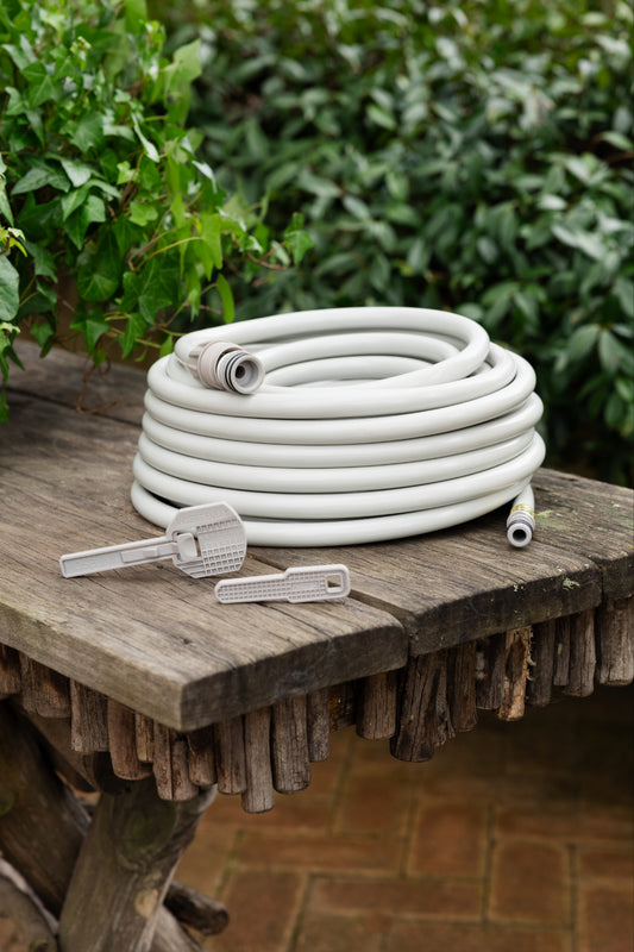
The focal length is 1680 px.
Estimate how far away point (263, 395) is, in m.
1.328
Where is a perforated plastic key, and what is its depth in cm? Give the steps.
Pixel: (179, 543)
Opposite edges: (60, 564), (245, 533)
Size in pixels = sqrt((245 - 60)^2 + (564 - 533)^2) = 188 px
True size: about 14.2 cm
Distance from the camera = focal length * true size / size in pixels = 1680 * 14.2 / 188 = 126.9 cm
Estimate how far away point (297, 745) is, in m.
1.239
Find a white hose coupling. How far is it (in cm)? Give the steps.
Pixel: (226, 367)
Opposite edges: (187, 356), (263, 379)
Size in pixels = sqrt((263 - 187)^2 + (379 - 356)^2) = 79 px
True size: about 6.3 cm
Distance from the camera = focal length * true size / size in pixels = 1680 * 6.3 / 79 = 134.0 cm
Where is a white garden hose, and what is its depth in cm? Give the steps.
Pixel: (346, 428)
Opposite edges: (139, 439), (539, 418)
Size in pixels = sqrt((539 - 139)^2 + (439 - 418)^2) = 401 px
True size: about 31.9 cm
Distance from the camera = focal length * true size / size in pixels = 1680 * 31.9 / 401 = 133.6 cm
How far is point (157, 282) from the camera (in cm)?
152.8
